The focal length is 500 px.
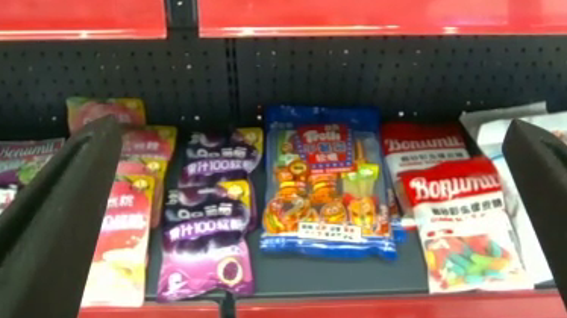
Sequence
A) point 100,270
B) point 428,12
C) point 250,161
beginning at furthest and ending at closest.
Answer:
point 250,161 > point 100,270 > point 428,12

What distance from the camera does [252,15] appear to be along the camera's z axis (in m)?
0.267

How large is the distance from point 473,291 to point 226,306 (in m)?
0.285

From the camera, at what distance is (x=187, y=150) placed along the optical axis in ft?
2.295

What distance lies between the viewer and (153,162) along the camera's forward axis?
673 mm

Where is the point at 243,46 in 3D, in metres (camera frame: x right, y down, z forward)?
(-0.054, -0.148, 0.655)

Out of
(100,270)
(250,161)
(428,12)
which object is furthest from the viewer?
(250,161)

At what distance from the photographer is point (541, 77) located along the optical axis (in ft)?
2.362

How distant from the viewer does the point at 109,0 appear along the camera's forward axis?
0.265m

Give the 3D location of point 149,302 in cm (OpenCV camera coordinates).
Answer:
(-15.3, 16.3, 56.3)

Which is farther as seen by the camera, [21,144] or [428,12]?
[21,144]

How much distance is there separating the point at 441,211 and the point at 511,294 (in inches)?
4.79

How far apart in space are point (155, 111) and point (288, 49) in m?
0.221

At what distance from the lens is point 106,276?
0.567 m

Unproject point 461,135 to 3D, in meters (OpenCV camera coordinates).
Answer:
(0.254, -0.033, 0.718)

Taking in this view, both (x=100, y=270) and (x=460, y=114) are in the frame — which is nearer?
(x=100, y=270)

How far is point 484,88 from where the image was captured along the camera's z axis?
72.8 centimetres

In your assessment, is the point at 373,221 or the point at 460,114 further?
the point at 460,114

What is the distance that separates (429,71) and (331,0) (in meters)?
0.468

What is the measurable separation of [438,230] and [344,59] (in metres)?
0.255

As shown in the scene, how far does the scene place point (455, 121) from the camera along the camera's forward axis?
0.750 meters

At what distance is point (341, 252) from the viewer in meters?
0.586

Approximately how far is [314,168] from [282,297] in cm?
17.0
